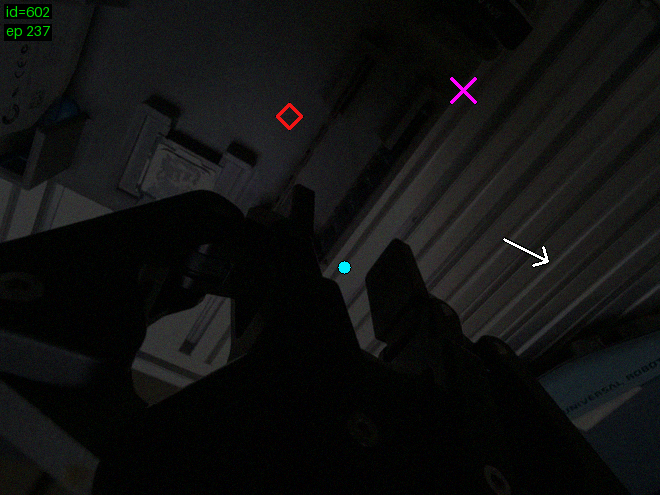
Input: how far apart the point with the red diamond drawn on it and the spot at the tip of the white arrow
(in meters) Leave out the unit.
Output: 0.195
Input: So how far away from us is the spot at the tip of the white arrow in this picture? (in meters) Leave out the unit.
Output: 0.274
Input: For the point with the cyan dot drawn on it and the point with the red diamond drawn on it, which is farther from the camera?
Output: point with the cyan dot drawn on it
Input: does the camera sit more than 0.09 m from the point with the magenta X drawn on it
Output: yes
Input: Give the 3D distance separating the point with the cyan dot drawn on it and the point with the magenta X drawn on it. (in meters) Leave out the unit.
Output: 0.128
